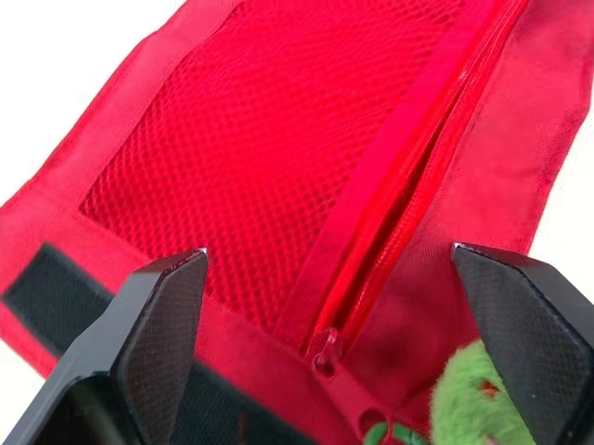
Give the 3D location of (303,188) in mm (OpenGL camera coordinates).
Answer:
(1, 11, -113)

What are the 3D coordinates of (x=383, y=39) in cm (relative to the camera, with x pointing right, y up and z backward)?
(3.1, 6.8, -13.3)

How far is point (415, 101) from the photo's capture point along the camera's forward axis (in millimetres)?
117

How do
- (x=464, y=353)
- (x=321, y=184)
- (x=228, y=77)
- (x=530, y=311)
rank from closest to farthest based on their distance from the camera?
1. (x=530, y=311)
2. (x=464, y=353)
3. (x=321, y=184)
4. (x=228, y=77)

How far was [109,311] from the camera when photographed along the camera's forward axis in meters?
0.066

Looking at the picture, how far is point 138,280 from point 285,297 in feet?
0.133

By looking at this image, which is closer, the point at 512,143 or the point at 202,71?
the point at 512,143

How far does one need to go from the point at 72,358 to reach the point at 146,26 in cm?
17.8

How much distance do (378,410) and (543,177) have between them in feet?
0.278

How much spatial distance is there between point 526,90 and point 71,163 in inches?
6.60

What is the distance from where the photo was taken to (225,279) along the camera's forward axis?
0.353 feet

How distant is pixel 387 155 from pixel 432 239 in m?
0.029

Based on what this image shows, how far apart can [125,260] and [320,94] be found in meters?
0.087

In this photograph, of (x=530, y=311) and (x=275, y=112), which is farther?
(x=275, y=112)

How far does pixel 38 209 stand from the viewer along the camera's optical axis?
0.442 feet

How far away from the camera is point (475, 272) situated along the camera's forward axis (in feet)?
0.291

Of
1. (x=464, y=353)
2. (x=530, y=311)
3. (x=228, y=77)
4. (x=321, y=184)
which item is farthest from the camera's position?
(x=228, y=77)

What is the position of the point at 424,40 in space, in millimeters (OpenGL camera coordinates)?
(44, 65, -128)

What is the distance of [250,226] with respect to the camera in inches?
4.44

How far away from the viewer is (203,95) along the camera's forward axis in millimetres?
139

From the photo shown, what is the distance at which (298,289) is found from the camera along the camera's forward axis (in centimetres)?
10.1

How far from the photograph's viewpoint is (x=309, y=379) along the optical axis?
9.1 centimetres

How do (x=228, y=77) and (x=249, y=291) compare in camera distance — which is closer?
(x=249, y=291)
